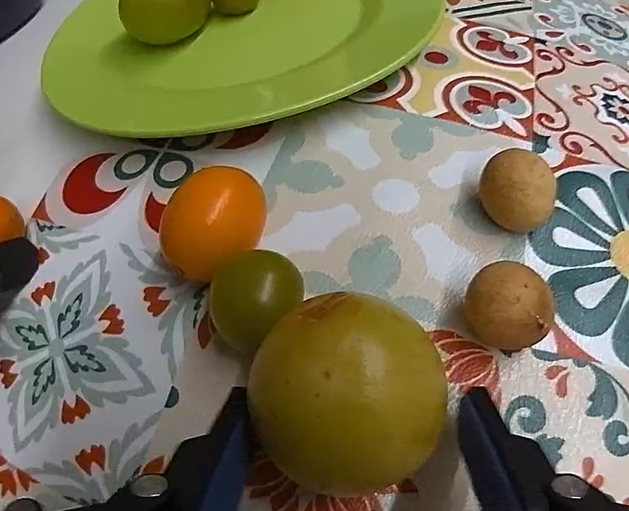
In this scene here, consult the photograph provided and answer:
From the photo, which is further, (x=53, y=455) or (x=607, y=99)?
(x=607, y=99)

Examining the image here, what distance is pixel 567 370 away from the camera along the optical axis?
0.13 metres

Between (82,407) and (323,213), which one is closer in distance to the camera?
(82,407)

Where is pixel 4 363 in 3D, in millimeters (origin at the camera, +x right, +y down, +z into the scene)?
(-119, 39, 143)

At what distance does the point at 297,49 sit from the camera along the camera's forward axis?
20.7cm

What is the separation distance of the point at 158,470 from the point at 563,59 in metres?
0.26

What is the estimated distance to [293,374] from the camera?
91mm

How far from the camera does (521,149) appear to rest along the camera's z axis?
143 millimetres

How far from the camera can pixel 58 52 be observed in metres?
0.21

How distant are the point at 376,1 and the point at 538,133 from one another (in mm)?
113

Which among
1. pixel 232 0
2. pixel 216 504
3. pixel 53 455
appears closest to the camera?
pixel 216 504

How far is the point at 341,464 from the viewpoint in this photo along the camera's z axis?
3.50 inches

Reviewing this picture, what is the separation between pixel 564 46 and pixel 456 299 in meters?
0.18

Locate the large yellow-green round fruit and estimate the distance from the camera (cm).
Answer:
(347, 392), 8.7 cm

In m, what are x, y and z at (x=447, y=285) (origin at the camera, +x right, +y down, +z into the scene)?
(0.043, 0.010, 0.146)

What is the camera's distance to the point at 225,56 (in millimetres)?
211

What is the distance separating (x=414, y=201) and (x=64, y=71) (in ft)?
0.61

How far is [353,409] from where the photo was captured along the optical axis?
0.284 ft
